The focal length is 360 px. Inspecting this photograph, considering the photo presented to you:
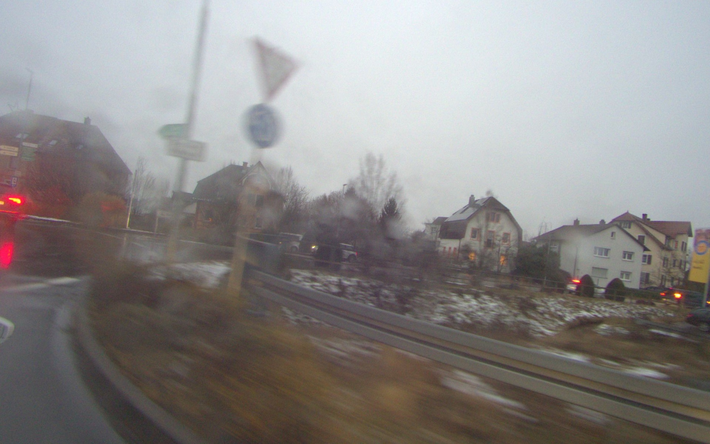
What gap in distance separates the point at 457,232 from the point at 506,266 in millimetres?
8036

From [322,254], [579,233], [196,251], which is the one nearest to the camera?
[322,254]

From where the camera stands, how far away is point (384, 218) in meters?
18.1

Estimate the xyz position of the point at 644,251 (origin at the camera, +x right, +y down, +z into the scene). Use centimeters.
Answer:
(4787, 319, 6062)

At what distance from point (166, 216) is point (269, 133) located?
17.5 m

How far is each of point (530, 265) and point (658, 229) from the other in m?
35.0

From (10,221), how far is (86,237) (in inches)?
372

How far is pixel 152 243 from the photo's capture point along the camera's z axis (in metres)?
19.6

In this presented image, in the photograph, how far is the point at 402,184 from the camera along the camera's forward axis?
61.2ft

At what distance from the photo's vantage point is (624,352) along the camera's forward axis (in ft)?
27.3

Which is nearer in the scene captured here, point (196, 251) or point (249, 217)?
point (196, 251)

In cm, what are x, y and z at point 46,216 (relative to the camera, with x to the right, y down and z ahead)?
(-2124, -103, 2503)

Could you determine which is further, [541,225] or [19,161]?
[541,225]

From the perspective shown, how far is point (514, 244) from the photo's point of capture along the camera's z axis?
51.1 metres

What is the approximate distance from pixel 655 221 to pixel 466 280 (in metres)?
65.2

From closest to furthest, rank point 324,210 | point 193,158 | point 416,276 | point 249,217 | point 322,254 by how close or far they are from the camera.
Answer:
point 193,158 → point 416,276 → point 322,254 → point 249,217 → point 324,210

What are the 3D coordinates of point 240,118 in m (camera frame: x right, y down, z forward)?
(-1.56, -1.47, 4.88)

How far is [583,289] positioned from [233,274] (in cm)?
3138

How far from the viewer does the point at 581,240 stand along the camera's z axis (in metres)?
52.1

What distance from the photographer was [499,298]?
18188 millimetres

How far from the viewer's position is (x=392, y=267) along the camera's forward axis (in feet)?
26.7

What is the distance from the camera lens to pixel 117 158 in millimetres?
30827
